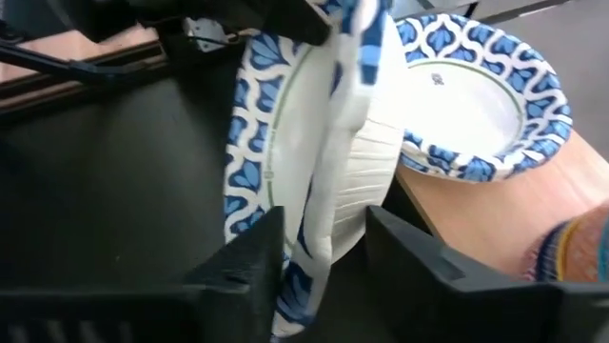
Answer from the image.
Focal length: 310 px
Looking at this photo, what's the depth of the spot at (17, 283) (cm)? About 38.6 cm
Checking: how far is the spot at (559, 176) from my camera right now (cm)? About 28.6 cm
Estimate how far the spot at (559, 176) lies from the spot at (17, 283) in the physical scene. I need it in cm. About 62.6 cm
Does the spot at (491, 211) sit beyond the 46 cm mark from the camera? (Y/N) N
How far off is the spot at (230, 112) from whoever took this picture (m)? About 0.513 m
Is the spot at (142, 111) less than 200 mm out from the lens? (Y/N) N
